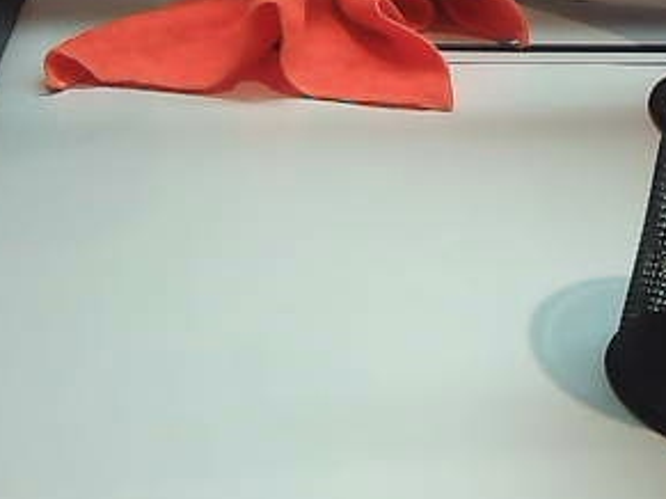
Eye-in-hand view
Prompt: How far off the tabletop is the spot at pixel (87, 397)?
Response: 0.0 cm.

